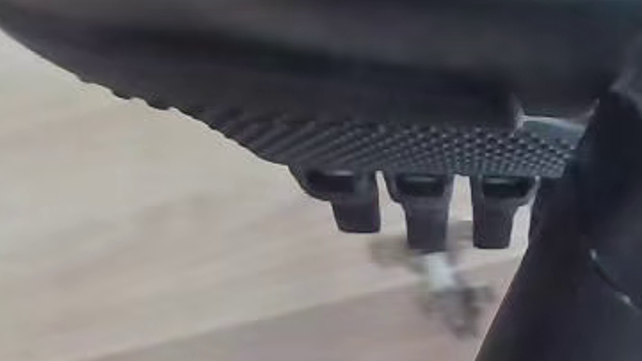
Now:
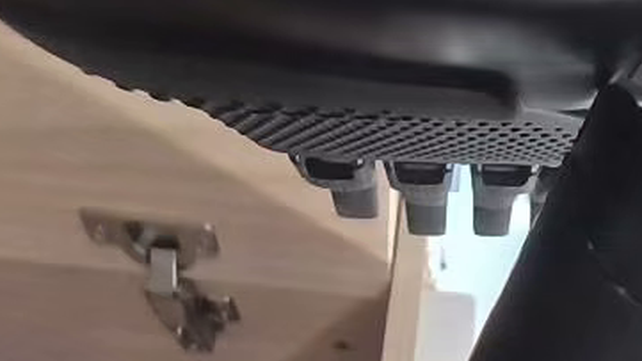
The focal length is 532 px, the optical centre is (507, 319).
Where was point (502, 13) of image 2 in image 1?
on the gripper
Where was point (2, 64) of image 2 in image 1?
hidden
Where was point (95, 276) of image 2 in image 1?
[364, 298]
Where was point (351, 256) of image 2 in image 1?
hidden
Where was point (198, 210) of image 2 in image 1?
hidden
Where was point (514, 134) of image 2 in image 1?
on the gripper
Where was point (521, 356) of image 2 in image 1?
on the gripper
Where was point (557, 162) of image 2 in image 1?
on the gripper
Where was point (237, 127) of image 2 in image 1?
on the gripper
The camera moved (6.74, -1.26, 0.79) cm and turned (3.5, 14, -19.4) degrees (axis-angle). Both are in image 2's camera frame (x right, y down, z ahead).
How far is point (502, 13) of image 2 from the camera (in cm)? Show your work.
In image 1: it moves with the camera, so can't triangulate
Estimated depth ~ 4.1 cm
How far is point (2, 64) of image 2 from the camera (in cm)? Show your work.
In image 1: hidden, so can't triangulate
Estimated depth ~ 21.1 cm
